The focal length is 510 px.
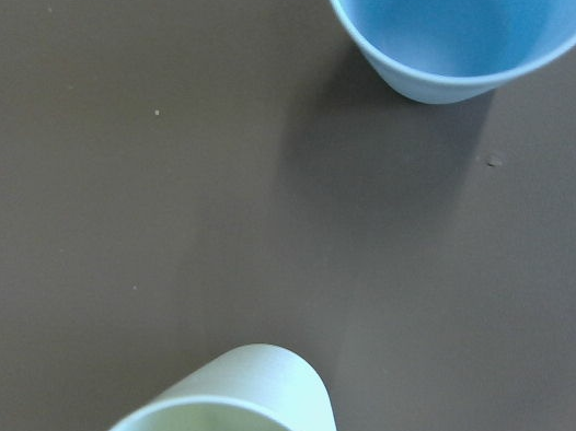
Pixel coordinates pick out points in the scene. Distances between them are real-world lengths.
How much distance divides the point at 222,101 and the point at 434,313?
5.09 inches

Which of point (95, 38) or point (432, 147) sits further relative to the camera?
point (95, 38)

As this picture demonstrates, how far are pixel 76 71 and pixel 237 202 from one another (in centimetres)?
9.9

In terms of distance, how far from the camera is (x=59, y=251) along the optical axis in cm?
24.3

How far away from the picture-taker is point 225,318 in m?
0.228

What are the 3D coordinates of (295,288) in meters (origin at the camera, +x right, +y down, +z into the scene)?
(0.003, 0.032, 0.221)

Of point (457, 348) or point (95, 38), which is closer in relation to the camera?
point (457, 348)

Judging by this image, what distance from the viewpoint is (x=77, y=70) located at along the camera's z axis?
0.239 m

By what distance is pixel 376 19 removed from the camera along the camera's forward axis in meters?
0.205

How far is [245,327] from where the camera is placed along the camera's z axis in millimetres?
226

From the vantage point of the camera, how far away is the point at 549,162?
200 millimetres

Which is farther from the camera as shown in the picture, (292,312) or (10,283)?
(10,283)

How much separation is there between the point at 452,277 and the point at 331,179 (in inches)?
2.56

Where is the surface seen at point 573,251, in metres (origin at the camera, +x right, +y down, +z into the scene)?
(0.114, 0.014, 0.199)

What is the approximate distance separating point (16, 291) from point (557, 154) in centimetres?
25.1

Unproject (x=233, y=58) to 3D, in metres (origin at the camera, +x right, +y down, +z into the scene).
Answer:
(-0.024, -0.069, 0.224)

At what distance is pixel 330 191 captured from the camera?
217 millimetres

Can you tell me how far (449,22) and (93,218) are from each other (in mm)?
179

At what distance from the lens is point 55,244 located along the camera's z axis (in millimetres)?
243

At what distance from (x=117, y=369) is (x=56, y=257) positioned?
6.1 centimetres

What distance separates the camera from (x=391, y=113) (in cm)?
21.1
